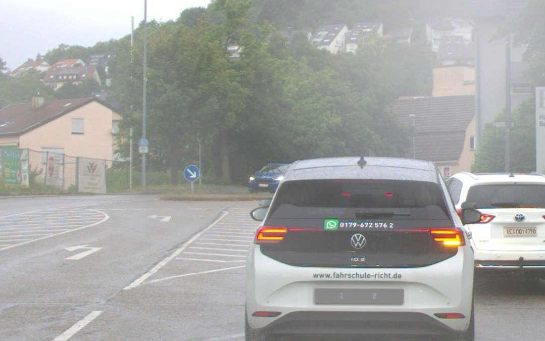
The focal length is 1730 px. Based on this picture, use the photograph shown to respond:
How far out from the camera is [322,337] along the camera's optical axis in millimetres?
12450

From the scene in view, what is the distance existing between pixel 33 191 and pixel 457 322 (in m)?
57.6

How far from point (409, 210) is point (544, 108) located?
4609 centimetres

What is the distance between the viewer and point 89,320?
16.5 meters

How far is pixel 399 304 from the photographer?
1230 centimetres

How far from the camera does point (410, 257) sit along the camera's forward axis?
12347 mm

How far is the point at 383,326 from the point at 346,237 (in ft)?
2.27

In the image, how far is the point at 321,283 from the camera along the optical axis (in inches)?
486

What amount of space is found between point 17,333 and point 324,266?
3.60 m

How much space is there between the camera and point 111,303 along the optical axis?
60.6 ft

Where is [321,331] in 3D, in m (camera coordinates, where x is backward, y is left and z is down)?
(-12.37, -0.35, 1.14)

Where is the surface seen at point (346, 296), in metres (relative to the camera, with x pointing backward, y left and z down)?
(-12.34, -0.53, 0.89)

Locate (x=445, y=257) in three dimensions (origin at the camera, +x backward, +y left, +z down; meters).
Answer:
(-12.35, -1.24, 0.62)

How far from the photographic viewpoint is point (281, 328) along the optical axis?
40.9ft

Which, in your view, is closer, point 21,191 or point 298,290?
point 298,290

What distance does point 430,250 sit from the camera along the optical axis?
12363 millimetres

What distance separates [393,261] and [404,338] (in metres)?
0.55

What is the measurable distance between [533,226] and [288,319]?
25.7 ft

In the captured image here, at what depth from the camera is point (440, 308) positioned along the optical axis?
486 inches
